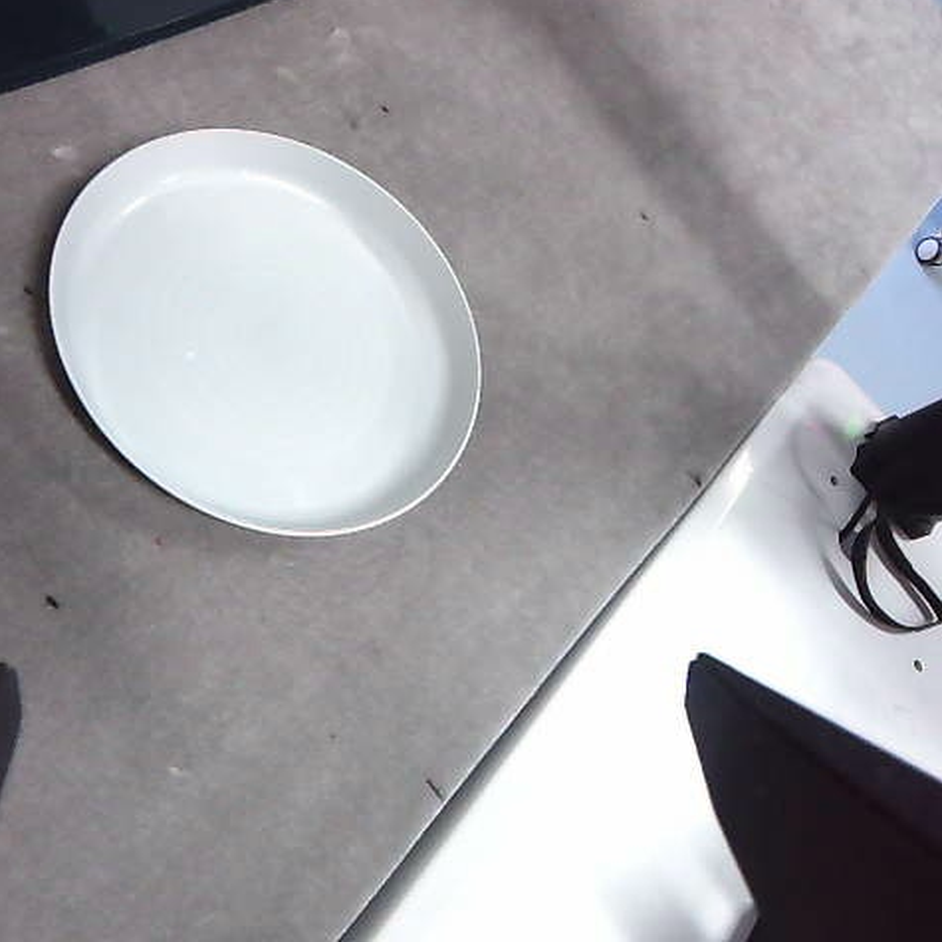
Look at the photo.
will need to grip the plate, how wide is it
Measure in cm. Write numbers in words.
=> Nineteen centimetres
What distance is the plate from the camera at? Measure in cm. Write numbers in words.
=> Thirty-nine centimetres
